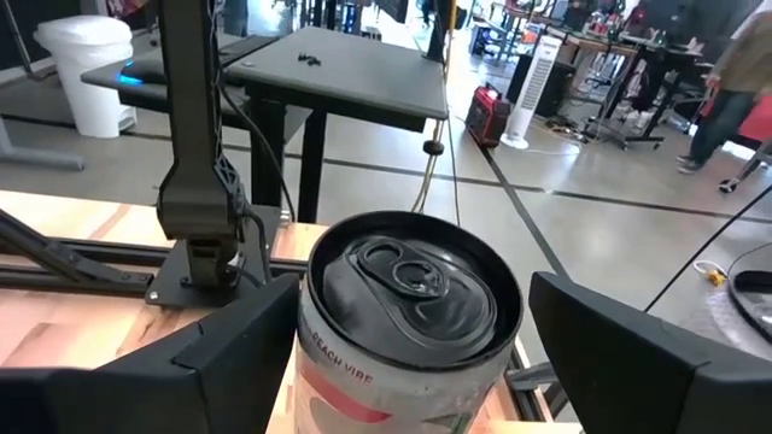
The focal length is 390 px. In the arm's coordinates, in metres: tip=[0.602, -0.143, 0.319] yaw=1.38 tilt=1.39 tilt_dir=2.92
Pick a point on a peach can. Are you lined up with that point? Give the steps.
Peach can: at (404, 326)
Going straight down, the gripper lands at: (420, 285)
Offset right in the image: about -0.006 m
Offset up in the image: about -0.021 m
Image right, in the arm's axes = (cos(yaw), sin(yaw)) = (cos(1.38), sin(1.38)) = (0.190, 0.982)
Image up, in the arm's axes = (-sin(yaw), cos(yaw)) = (-0.982, 0.190)
Move = offset right * image right + offset up * image up = -0.006 * (0.190, 0.982) + (-0.021) * (-0.982, 0.190) = (0.019, -0.010) m
Target = tip + move = (0.602, -0.143) + (0.019, -0.010) = (0.621, -0.153) m
Distance to move = sqrt(0.019^2 + (-0.010)^2) = 0.021 m
Lined up (within 0.02 m)? 0.021 >= 0.02, so no
